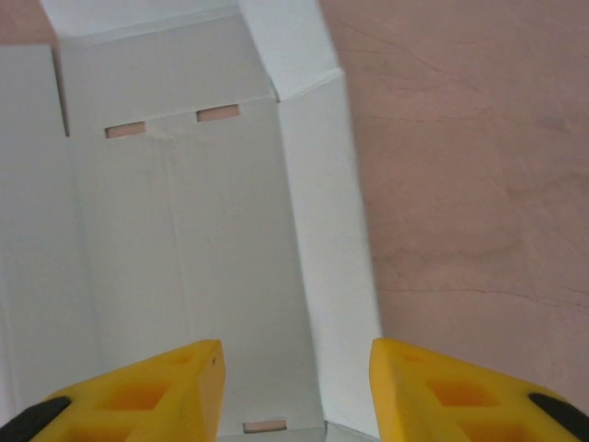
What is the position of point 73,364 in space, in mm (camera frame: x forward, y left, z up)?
(174, 106, -69)

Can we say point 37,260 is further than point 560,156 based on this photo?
Yes

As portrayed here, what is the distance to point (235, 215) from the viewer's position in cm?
16.7

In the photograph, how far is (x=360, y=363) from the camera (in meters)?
0.162

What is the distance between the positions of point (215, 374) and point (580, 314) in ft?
0.515

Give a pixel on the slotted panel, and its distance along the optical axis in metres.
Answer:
(184, 230), 0.169 metres

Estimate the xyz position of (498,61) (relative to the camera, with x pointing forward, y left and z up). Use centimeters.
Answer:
(15.6, -9.1, 7.0)

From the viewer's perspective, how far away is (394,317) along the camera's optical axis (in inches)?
6.32

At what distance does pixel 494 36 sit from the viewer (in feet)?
0.511

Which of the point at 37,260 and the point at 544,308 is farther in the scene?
the point at 37,260

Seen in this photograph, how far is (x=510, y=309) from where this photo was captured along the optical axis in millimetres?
156

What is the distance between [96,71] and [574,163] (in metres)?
0.221

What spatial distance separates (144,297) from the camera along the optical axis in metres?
0.171

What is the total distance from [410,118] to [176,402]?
14.4 centimetres

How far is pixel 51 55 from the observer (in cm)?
17.4

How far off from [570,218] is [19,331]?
0.261 m

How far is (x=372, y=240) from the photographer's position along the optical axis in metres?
0.161
